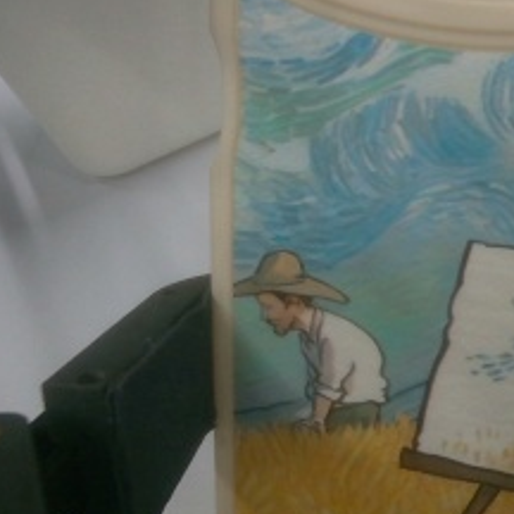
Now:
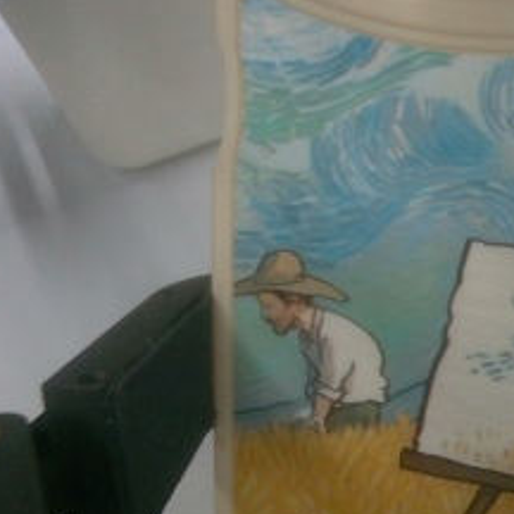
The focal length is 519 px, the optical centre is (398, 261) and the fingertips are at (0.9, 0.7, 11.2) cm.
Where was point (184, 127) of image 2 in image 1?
[161, 132]
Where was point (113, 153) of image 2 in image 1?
[92, 161]
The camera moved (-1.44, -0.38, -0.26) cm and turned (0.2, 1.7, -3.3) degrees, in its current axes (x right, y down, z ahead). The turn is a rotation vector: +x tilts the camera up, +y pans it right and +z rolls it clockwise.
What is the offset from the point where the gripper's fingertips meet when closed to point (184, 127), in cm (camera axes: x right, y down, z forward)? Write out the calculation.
Same point in image 1: (161, 132)
Lens distortion: small
Corrected for the turn = (161, 132) rotated by (-0.2, -1.7, 3.3) degrees = (150, 118)
Parallax in x = 150 - 184 = -34 px
Pixels from centre = 150 - 398 = -248 px
Depth = (focal length * move right - pixels from centre * move ahead) / parallax = (519 * (-1.44) - (-248) * (-0.26)) / (-34) = (-747.36 - 64.48) / (-34) = -811.84 / (-34) = 23.9 cm
Right of the camera = (x - centre x) * depth / focal length = (184 - 398) * 23.9 / 519 = -9.9 cm
Down from the camera = (y - centre y) * depth / focal length = (127 - 261) * 23.9 / 519 = -6.2 cm
From the fingertips = (right, down, depth) - fingertips = (-9.9, -6.2, 23.9) - (0.9, 0.7, 11.2) = (-10.8, -6.9, 12.7) cm
Between the fingers? no
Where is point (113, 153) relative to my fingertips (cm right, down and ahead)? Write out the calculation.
Same point in image 1: (92, 161)
Lens distortion: small
Corrected for the turn = (92, 161) rotated by (-0.2, -1.7, 3.3) degrees = (77, 143)
Parallax in x = 77 - 113 = -36 px
Pixels from centre = 77 - 398 = -321 px
Depth = (focal length * move right - pixels from centre * move ahead) / parallax = (519 * (-1.44) - (-321) * (-0.26)) / (-36) = (-747.36 - 83.46) / (-36) = -830.82 / (-36) = 23.1 cm
Right of the camera = (x - centre x) * depth / focal length = (113 - 398) * 23.1 / 519 = -12.7 cm
Down from the camera = (y - centre y) * depth / focal length = (153 - 261) * 23.1 / 519 = -4.8 cm
From the fingertips = (right, down, depth) - fingertips = (-12.7, -4.8, 23.1) - (0.9, 0.7, 11.2) = (-13.6, -5.5, 11.9) cm
Between the fingers? no
